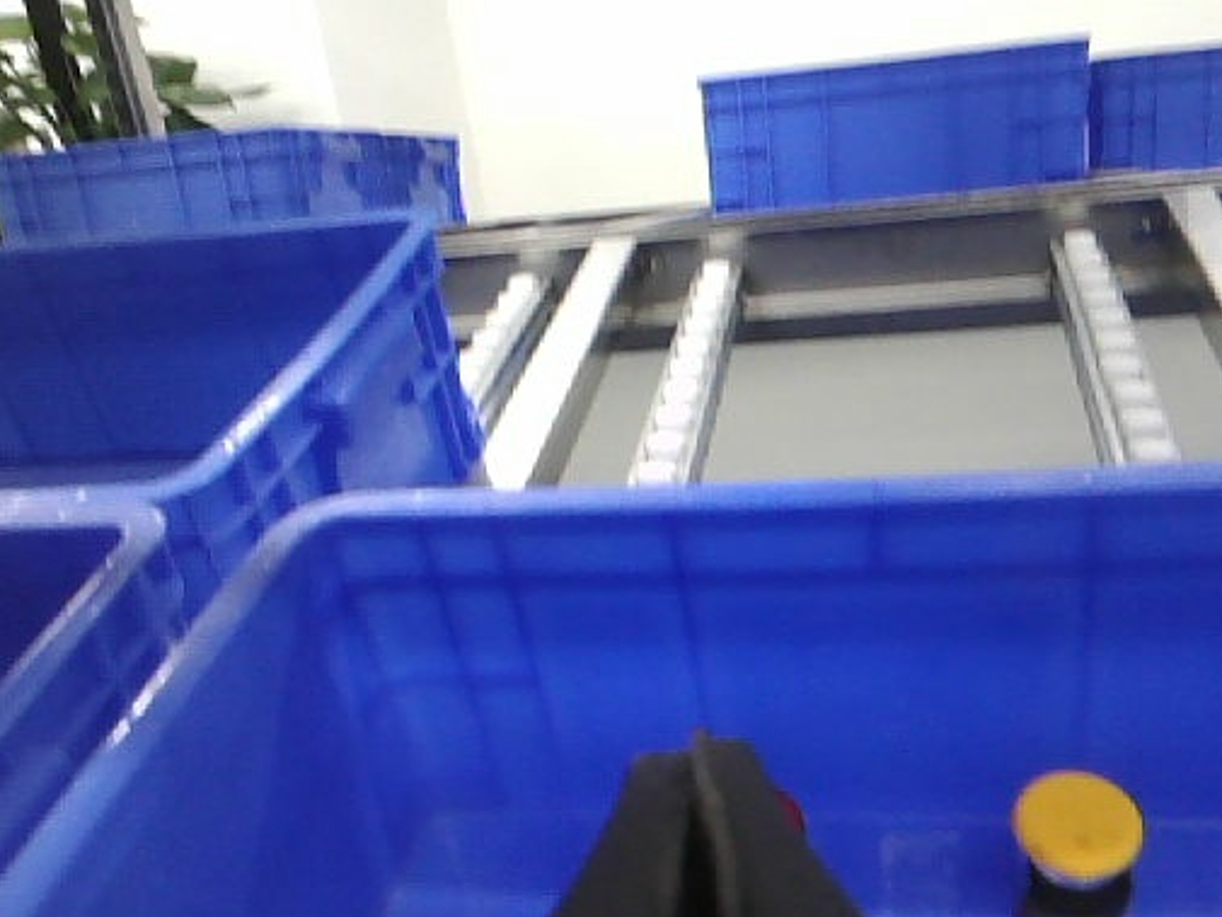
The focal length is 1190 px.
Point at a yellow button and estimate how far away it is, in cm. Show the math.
Position in the image: (1078, 823)
Endpoints: (1038, 866), (1119, 786)
Size in the image = sqrt((1119 - 1038)**2 + (866 - 786)**2) = 114 px
Physical size ~ 3.7 cm
Depth = focal length * physical size / size in the image = 1190 * 3.7 / 114 = 38.6 cm
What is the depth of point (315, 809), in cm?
43.1
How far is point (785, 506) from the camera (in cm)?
40.4
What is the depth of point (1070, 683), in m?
0.428
